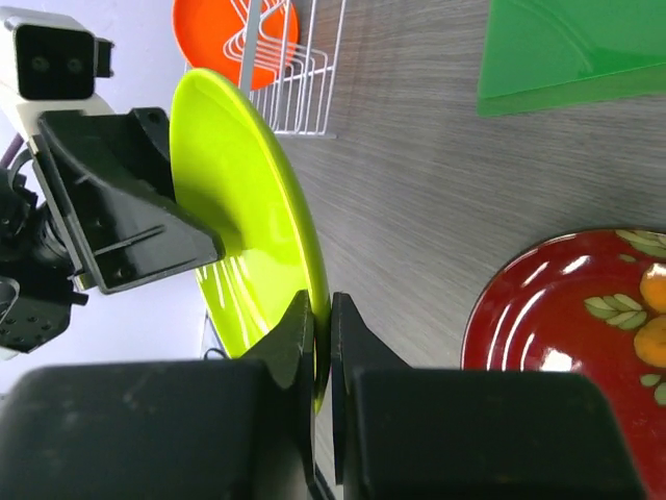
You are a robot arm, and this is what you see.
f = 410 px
> Which is closer to where the photo was taken from, the spot at 70,341 or the spot at 571,316? Use a full sentence.
Of the spot at 571,316 and the spot at 70,341, the one nearer the lens is the spot at 571,316.
> Guess how far the spot at 450,33 is from the lens. Use a full sentence.
The depth of the spot at 450,33 is 11.3 inches.
> What distance is the spot at 399,339 from the camera at? Use a full sentence.
The z-distance from the camera to the spot at 399,339 is 12.7 inches.
> From where this photo was taken, how far away is the spot at 152,315? Use a full sentence.
The camera is separated from the spot at 152,315 by 32.5 inches.
